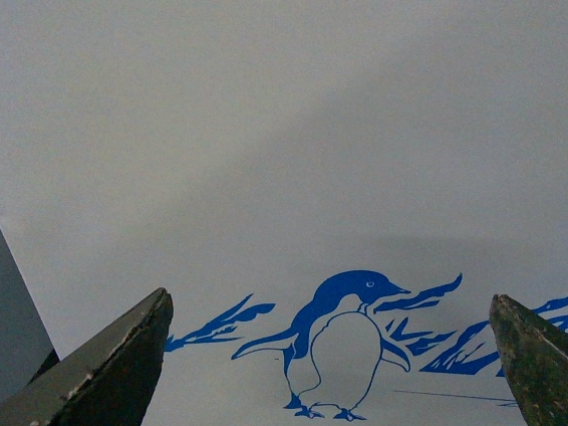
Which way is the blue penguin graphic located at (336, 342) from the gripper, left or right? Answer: It's right for the blue penguin graphic located at (336, 342).
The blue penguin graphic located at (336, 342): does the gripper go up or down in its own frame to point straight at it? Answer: In the gripper's own frame, the vertical direction toward the blue penguin graphic located at (336, 342) is down.
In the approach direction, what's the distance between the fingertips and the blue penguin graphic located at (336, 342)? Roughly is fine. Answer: 4 inches along the approach axis.
